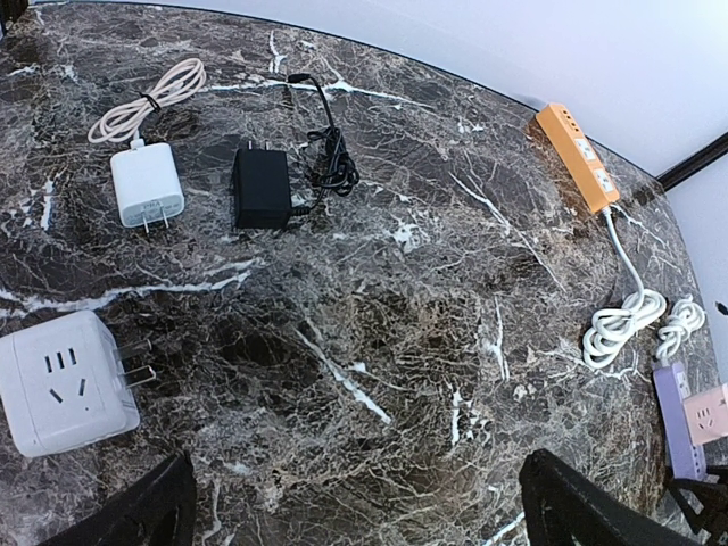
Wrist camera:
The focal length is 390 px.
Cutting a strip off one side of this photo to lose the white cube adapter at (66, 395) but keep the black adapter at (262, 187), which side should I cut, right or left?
left
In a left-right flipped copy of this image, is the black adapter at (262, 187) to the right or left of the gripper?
right
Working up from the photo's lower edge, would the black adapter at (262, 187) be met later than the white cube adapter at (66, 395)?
yes
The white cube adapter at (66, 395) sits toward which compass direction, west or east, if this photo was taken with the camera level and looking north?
west
